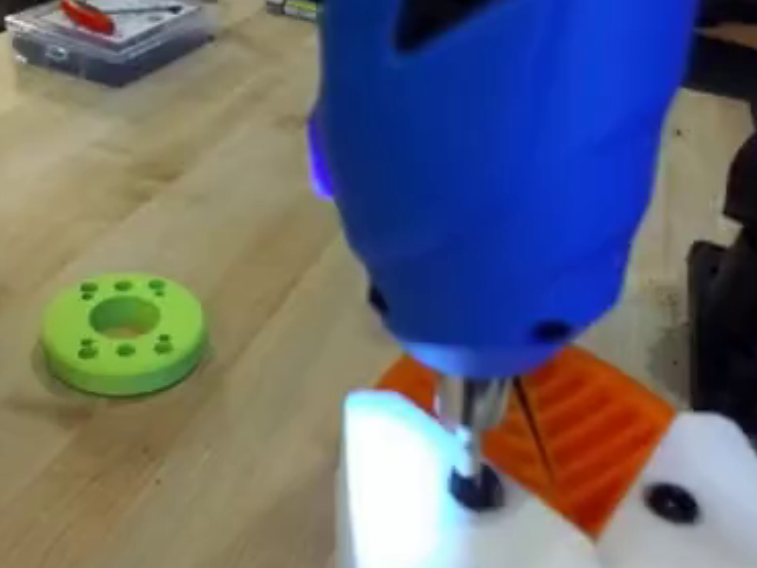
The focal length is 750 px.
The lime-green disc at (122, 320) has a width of 8.5 centimeters.
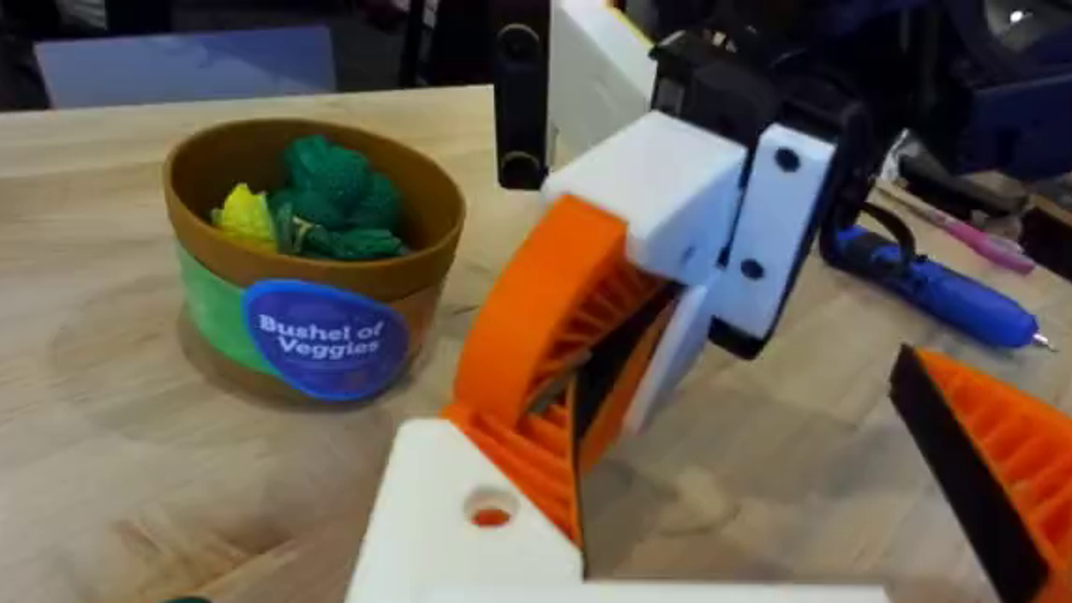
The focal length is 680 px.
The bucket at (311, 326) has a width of 11.8 centimeters.
